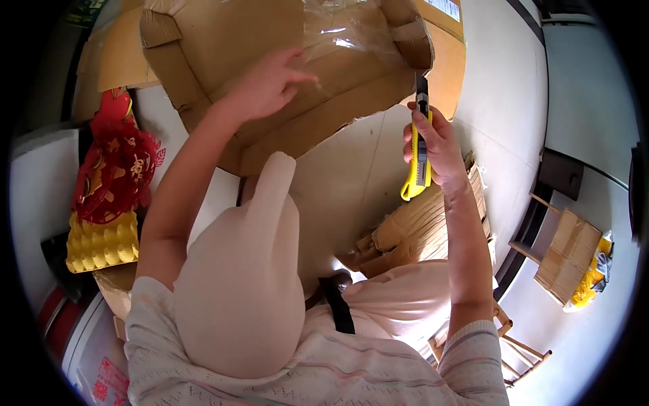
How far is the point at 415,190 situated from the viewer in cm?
31.0

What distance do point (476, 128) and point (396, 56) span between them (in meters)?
0.39

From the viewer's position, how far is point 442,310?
343 millimetres

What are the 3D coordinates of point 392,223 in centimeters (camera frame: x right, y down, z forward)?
(15.6, 6.8, 48.9)

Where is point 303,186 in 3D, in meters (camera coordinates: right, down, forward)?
(-0.062, -0.024, 0.537)

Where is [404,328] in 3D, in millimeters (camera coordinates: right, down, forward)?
(161, 280, 353)

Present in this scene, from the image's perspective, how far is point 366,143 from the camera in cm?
51.1

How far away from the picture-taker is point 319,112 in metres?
0.38

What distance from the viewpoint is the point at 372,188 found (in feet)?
1.80

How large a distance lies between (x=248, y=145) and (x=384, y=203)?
0.38m

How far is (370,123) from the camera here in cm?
49.3

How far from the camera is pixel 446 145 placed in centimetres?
23.5

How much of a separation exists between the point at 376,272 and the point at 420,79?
1.518 feet

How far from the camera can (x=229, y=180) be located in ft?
1.49

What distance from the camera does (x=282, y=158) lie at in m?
0.30

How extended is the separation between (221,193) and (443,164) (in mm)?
460

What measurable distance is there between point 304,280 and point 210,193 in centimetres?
39.7
